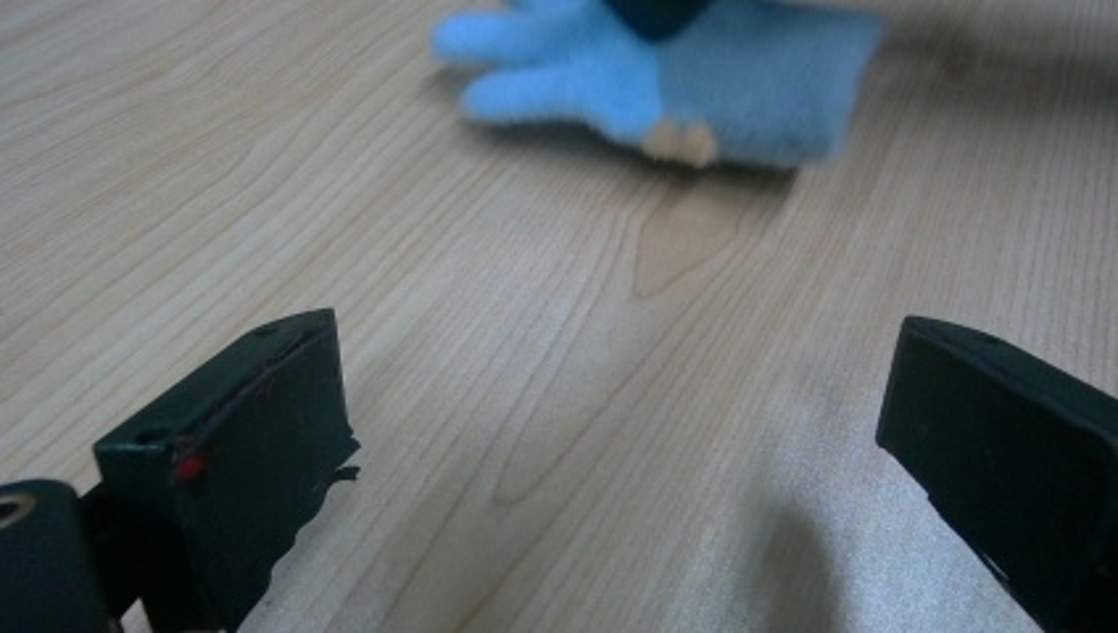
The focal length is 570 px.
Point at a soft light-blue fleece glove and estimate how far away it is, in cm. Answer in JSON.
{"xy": [686, 69], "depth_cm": 15.5}
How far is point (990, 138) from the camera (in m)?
0.171
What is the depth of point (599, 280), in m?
0.143
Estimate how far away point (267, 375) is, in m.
0.071
